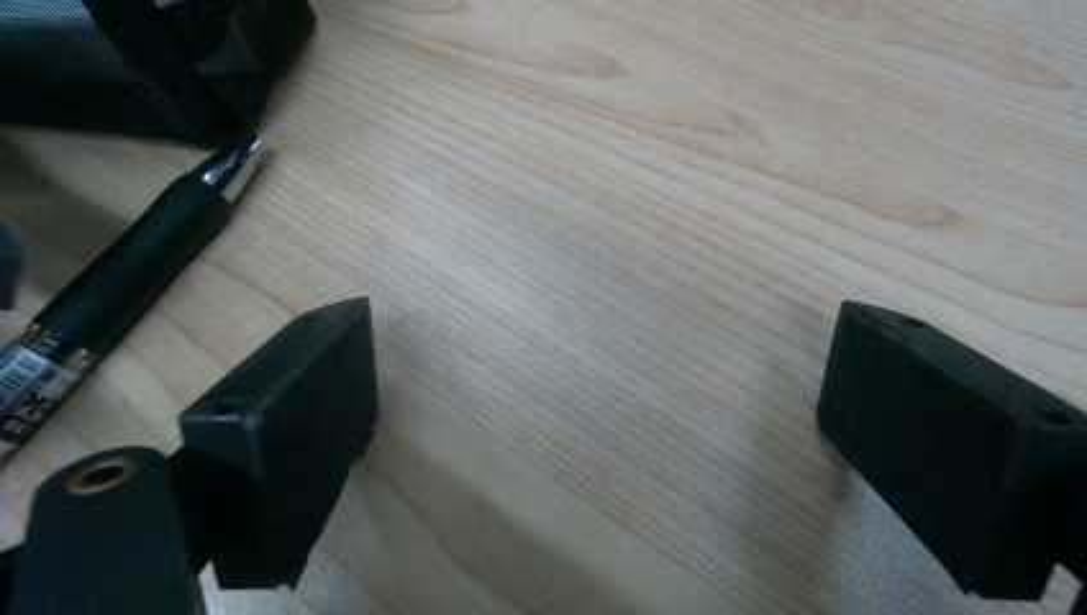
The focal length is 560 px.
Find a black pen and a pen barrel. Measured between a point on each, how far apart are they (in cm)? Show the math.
Black pen: pixel (85, 321), depth ≈ 10.0 cm
Pen barrel: pixel (111, 293), depth ≈ 10.3 cm
Offset in the image plane ≈ 0.6 cm
Depth offset = 10.3 - 10.0 = 0.3 cm
Distance = √(offset in the image plane² + depth offset²) = √(0.6² + 0.3²) = 0.7 cm
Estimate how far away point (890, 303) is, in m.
0.110
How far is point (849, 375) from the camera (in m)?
0.082
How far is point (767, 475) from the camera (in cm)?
9.5
